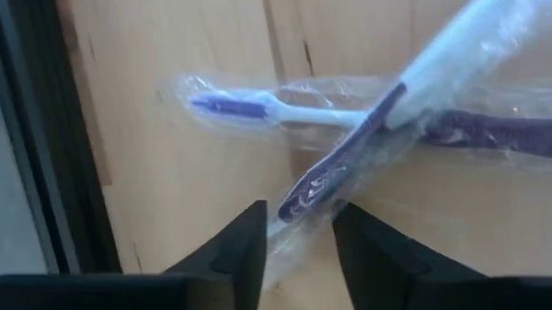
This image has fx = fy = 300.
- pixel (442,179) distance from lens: 3.7 inches
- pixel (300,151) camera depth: 4.1 inches
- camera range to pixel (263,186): 4.5 inches
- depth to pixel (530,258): 3.6 inches
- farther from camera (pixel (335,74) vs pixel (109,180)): Pixel (109,180)
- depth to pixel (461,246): 3.8 inches
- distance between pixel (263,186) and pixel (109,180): 3.0 inches
